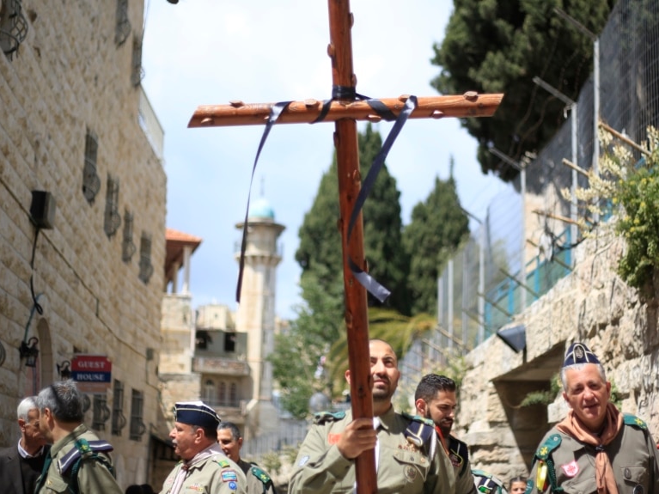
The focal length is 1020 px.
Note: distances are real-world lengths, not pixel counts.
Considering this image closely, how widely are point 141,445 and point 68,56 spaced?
1048cm

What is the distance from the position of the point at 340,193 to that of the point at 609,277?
6.66 m

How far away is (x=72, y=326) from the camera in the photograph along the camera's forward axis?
14.1 m

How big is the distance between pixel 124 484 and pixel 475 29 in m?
12.9

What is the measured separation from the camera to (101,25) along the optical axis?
15.5 m

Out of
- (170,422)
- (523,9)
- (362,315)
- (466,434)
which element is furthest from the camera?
(170,422)

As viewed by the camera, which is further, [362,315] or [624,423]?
[624,423]

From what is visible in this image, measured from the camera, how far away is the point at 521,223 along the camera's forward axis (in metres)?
14.4

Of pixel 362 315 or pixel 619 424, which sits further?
pixel 619 424

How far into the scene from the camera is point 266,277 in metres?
69.4

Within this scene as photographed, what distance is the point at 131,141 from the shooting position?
62.0 feet

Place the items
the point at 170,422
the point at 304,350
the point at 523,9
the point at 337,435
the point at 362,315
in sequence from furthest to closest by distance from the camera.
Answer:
the point at 304,350 → the point at 170,422 → the point at 523,9 → the point at 337,435 → the point at 362,315

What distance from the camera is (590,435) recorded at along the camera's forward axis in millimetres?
4888

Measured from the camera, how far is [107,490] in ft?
17.7

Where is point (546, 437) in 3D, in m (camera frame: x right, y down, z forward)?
(1.08, 0.95, 5.06)

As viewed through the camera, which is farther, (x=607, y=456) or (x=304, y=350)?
(x=304, y=350)

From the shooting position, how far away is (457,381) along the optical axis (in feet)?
57.8

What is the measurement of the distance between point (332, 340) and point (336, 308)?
182 cm

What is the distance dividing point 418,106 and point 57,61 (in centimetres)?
945

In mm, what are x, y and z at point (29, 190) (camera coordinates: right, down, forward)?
(-3260, -617, 11224)

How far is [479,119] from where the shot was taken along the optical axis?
2551cm

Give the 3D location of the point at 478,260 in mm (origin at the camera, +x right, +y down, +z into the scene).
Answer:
(2608, 240, 17716)

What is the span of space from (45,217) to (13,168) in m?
1.14
